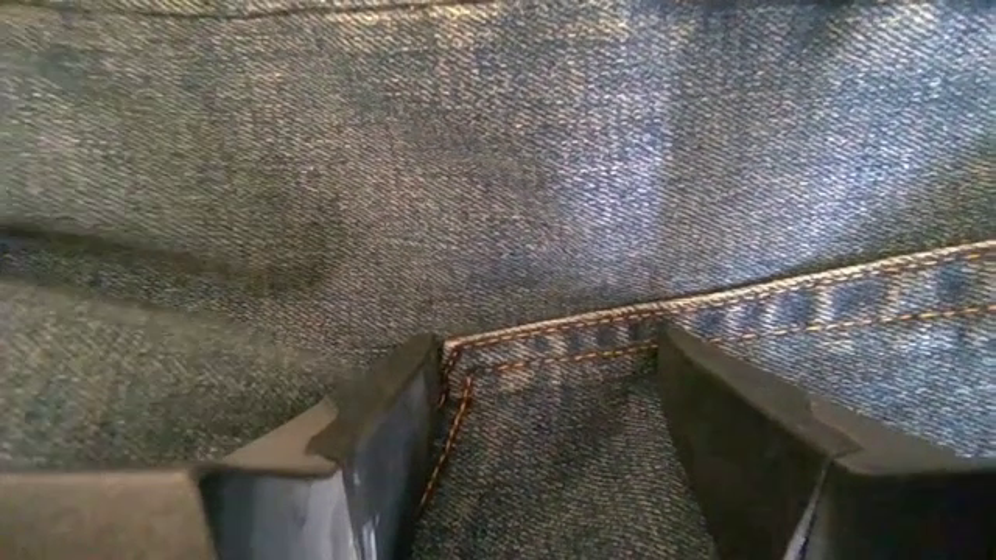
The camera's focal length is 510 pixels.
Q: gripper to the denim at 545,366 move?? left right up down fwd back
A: Left 0.1 centimetres; up 0.1 centimetres; back 0.1 centimetres.
